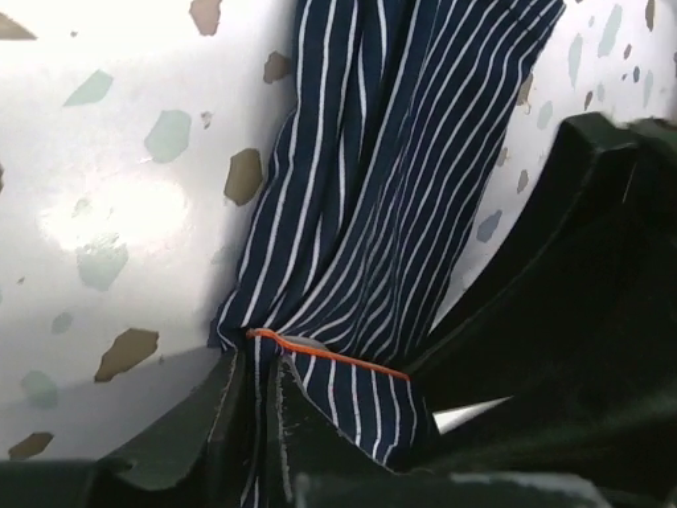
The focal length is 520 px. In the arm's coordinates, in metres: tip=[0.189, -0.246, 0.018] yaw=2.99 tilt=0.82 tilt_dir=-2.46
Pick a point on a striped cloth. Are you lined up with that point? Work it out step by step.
Striped cloth: at (417, 50)
Going straight down, the gripper lands at: (235, 350)
Offset right in the image ≈ 0.061 m
Offset up in the image ≈ 0.089 m
Image right, in the arm's axes = (cos(yaw), sin(yaw)) = (cos(2.99), sin(2.99)) = (-0.989, 0.151)
Image up, in the arm's axes = (-sin(yaw), cos(yaw)) = (-0.151, -0.989)
Move = offset right * image right + offset up * image up = 0.061 * (-0.989, 0.151) + 0.089 * (-0.151, -0.989) = (-0.074, -0.079) m
Goal = tip + move = (0.189, -0.246) + (-0.074, -0.079) = (0.115, -0.325) m
Distance to move = sqrt((-0.074)^2 + (-0.079)^2) = 0.108 m
Lined up (within 0.02 m)? 0.108 >= 0.02, so no
